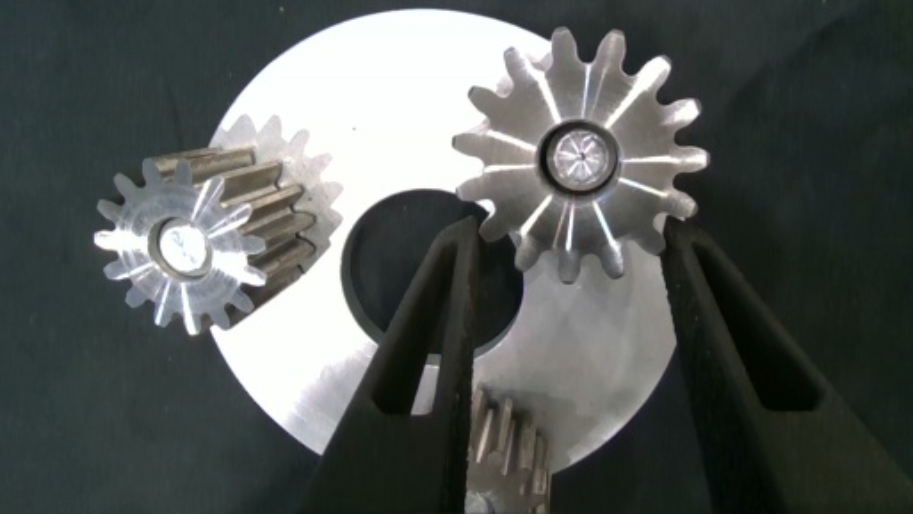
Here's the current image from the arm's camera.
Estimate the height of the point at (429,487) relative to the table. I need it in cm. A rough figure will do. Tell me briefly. The point at (429,487) is 10 centimeters above the table.
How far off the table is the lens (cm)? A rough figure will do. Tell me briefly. The camera is 15 centimeters above the table.
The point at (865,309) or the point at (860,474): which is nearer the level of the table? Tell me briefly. The one that's lower is the point at (865,309).
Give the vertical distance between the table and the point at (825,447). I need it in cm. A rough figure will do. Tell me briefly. Measured up from the table, the point at (825,447) is at 9 centimeters.
